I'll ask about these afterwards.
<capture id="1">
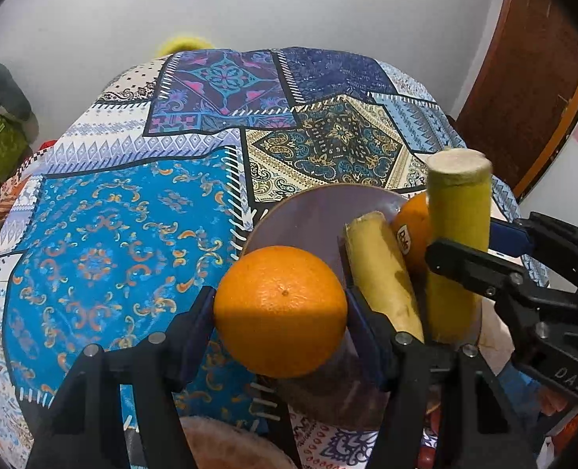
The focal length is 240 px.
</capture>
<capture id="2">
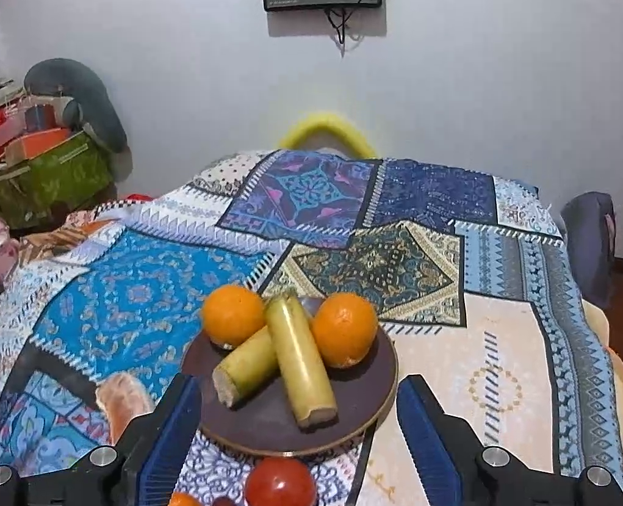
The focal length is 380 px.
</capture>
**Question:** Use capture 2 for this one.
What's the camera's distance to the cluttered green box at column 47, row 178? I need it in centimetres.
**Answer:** 120.5 cm

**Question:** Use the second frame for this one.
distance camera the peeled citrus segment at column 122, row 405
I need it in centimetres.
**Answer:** 27.9 cm

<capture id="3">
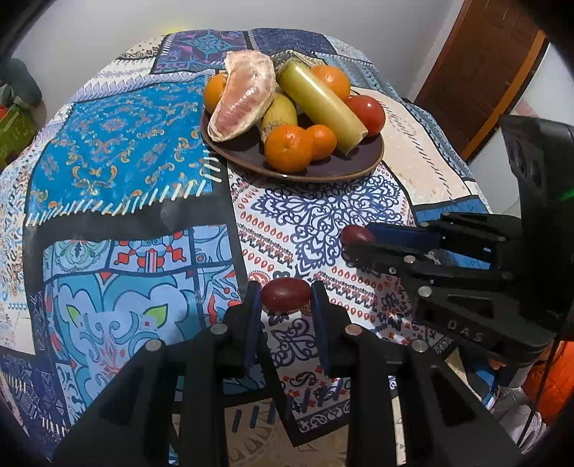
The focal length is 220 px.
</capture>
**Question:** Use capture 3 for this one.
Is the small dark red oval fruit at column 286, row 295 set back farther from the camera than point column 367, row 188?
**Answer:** no

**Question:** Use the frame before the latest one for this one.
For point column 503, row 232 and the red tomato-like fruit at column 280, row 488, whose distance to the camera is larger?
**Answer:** point column 503, row 232

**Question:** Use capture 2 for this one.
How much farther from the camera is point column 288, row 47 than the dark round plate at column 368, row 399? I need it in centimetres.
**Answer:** 92.8 cm

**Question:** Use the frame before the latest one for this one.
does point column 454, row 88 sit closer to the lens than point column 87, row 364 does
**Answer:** no

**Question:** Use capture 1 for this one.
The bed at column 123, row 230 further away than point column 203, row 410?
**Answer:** yes

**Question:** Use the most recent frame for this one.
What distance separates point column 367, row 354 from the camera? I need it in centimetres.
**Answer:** 6.4 cm

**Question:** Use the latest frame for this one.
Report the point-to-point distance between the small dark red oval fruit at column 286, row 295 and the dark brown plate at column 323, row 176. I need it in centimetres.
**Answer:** 10.0 cm

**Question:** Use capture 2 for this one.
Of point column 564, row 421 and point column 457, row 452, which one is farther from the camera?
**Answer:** point column 564, row 421

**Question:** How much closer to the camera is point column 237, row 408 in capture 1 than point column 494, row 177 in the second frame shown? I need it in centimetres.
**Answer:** 48.1 cm

